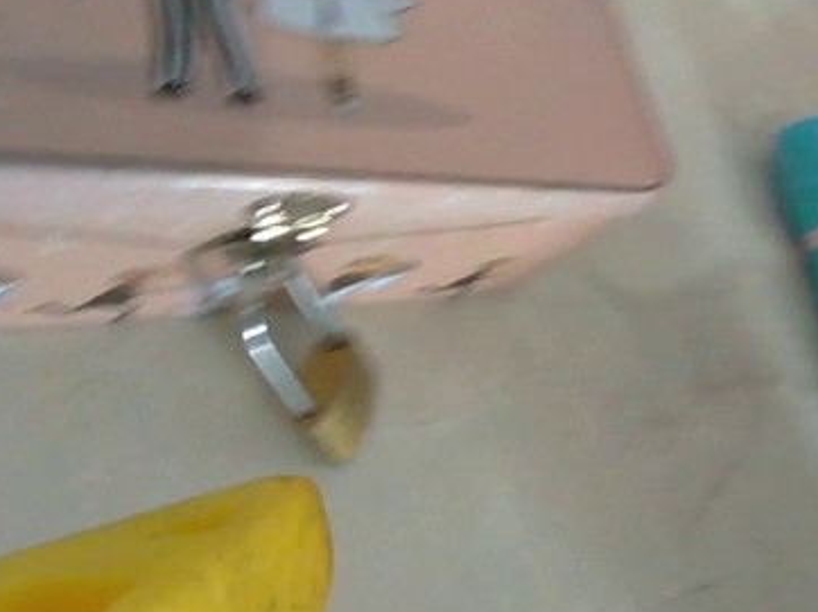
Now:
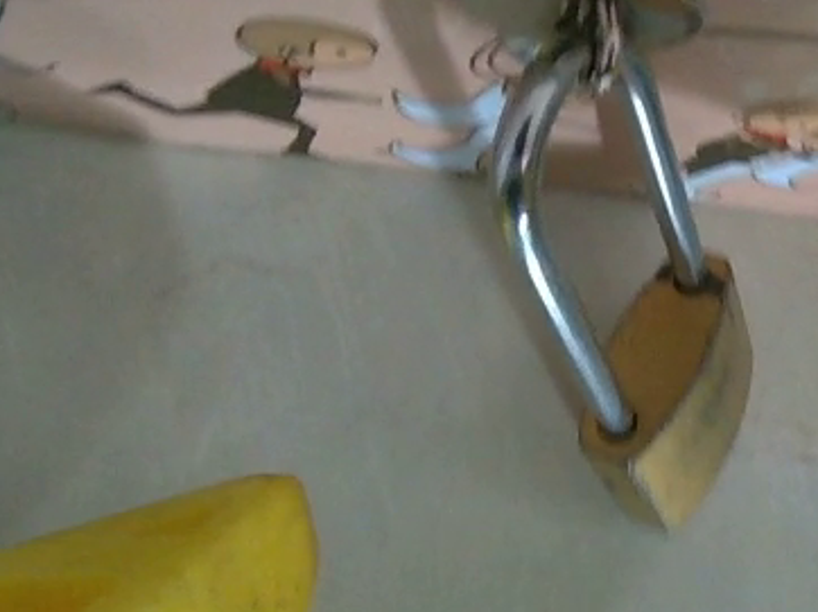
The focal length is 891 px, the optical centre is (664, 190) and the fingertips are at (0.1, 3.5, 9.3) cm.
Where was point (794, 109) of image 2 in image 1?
[368, 262]
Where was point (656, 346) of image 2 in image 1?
[320, 374]
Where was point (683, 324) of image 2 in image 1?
[331, 362]
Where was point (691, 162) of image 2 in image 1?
[328, 287]
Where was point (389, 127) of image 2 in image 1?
[174, 299]
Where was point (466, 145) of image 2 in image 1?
[210, 301]
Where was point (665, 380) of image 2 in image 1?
[328, 388]
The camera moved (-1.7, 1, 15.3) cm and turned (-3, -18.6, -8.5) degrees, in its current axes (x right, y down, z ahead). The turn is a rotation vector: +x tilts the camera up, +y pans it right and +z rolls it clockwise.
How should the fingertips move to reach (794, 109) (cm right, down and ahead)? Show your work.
Same point in image 1: (368, 262)
Lens distortion: small
Corrected for the turn = (368, 262) rotated by (3, 18.6, 8.5) degrees = (663, 191)
Disparity in x = 663 - 794 = -131 px
Pixels from centre = 663 - 664 = -1 px
Depth = (focal length * move right - pixels from centre * move ahead) / disparity = (891 * (-1.7) - (-1) * 15.3) / (-131) = (-1514.7 - (-15.3)) / (-131) = -1499.4 / (-131) = 11.4 cm
Right of the camera = (x - centre x) * depth / focal length = (794 - 664) * 11.4 / 891 = 1.7 cm
Down from the camera = (y - centre y) * depth / focal length = (109 - 190) * 11.4 / 891 = -1.0 cm
From the fingertips = (right, down, depth) - fingertips = (1.7, -1.0, 11.4) - (0.1, 3.5, 9.3) = (1.6, -4.5, 2.1) cm
Between the fingers? no
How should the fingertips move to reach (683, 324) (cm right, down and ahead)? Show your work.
Same point in image 1: (331, 362)
Lens distortion: too large to triangulate
Depth by eye ~ 11.0 cm
Right of the camera = (x - centre x) * depth / focal length = (683 - 664) * 11.0 / 891 = 0.2 cm
Down from the camera = (y - centre y) * depth / focal length = (324 - 190) * 11.0 / 891 = 1.7 cm
From the fingertips = (right, down, depth) - fingertips = (0.2, 1.7, 11.0) - (0.1, 3.5, 9.3) = (0.1, -1.8, 1.7) cm
Between the fingers? no
